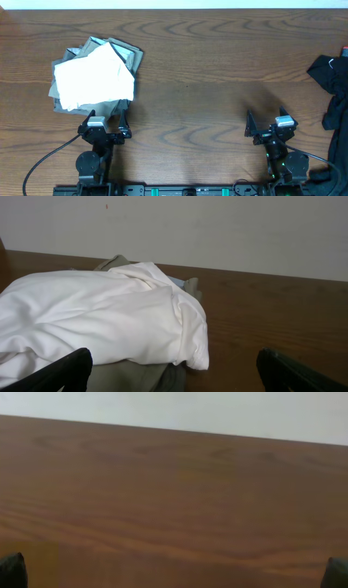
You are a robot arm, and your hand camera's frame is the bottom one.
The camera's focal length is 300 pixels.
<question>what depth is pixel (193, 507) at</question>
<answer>Seen from the camera, pixel (193, 507) lies at a depth of 404 mm.</answer>
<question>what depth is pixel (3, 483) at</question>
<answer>Seen from the camera, pixel (3, 483) lies at a depth of 435 mm.</answer>
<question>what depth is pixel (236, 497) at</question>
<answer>Seen from the camera, pixel (236, 497) lies at a depth of 429 mm.</answer>
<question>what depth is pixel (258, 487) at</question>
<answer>Seen from the camera, pixel (258, 487) lies at a depth of 452 mm.</answer>
